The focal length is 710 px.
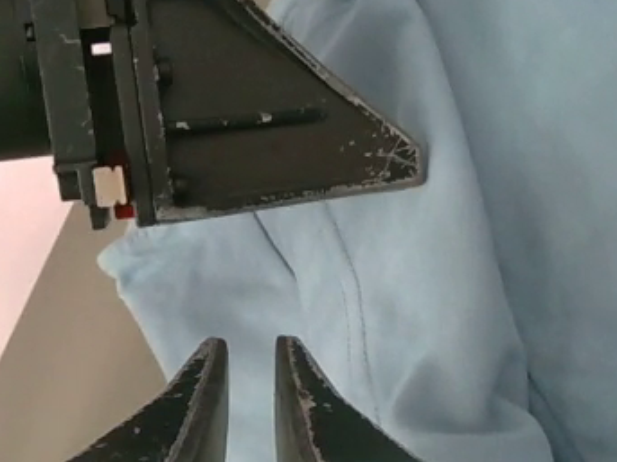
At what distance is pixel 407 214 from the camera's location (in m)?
0.227

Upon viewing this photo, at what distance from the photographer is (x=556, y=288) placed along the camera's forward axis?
0.188 meters

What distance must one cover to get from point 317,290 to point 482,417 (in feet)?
0.264

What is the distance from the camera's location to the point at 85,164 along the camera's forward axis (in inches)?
6.50

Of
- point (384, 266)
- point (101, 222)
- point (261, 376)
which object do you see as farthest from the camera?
point (261, 376)

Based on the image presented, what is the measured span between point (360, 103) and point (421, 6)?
0.203 ft

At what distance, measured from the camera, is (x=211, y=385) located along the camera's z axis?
0.111 meters

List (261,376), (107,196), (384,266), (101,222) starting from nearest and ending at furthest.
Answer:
(107,196) < (101,222) < (384,266) < (261,376)

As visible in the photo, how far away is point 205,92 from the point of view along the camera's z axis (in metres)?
0.186

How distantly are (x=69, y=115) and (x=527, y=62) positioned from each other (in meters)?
0.126

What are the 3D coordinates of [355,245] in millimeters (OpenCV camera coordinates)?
(16, 5, 243)

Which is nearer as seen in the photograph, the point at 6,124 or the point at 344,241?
the point at 6,124

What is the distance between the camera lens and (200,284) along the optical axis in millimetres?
312

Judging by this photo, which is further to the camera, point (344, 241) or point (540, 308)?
point (344, 241)

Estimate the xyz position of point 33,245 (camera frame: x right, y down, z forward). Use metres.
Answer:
(-0.220, 0.011, 0.549)

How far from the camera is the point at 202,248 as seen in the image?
0.320 m

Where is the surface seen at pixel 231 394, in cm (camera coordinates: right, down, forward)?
(-3.0, 6.4, 27.1)

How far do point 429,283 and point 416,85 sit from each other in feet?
0.216

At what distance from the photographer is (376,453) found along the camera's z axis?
3.41 inches

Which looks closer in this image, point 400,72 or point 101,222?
point 101,222

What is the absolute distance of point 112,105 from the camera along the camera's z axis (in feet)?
0.577

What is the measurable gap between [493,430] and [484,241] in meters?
0.053

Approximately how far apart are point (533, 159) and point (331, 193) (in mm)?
56
